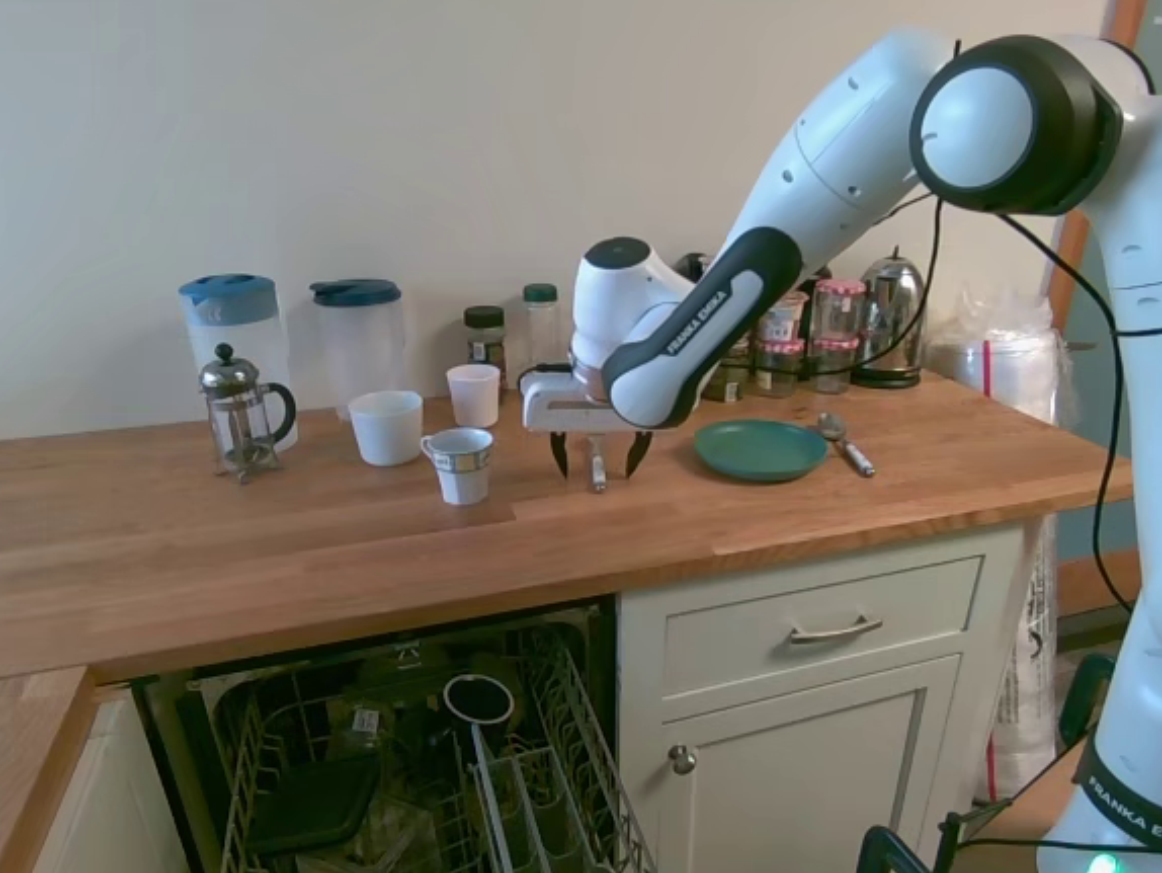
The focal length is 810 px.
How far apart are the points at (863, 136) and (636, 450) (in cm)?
52.0
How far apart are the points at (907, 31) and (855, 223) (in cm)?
14.1
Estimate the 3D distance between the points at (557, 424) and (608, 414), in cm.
6.4
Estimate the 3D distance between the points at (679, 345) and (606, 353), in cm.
16.2
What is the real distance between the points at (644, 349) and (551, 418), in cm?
25.1
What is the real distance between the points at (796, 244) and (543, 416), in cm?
41.2
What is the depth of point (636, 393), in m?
0.787
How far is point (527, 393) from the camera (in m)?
0.965
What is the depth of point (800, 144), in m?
0.651
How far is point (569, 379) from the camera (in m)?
0.965
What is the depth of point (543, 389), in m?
0.958
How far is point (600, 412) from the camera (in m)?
0.989
